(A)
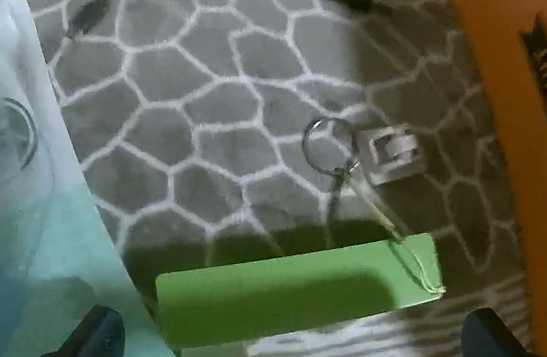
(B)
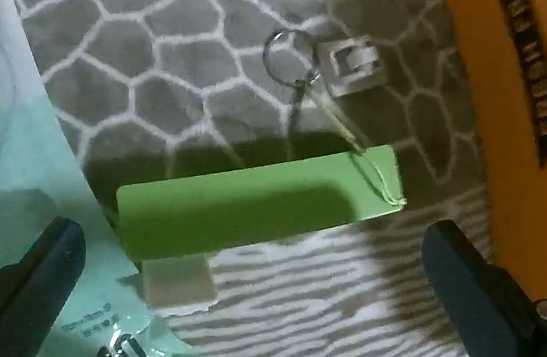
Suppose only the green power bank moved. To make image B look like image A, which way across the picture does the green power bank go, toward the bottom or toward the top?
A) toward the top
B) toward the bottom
B) toward the bottom
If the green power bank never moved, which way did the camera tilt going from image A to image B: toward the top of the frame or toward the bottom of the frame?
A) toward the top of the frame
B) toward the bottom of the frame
B) toward the bottom of the frame
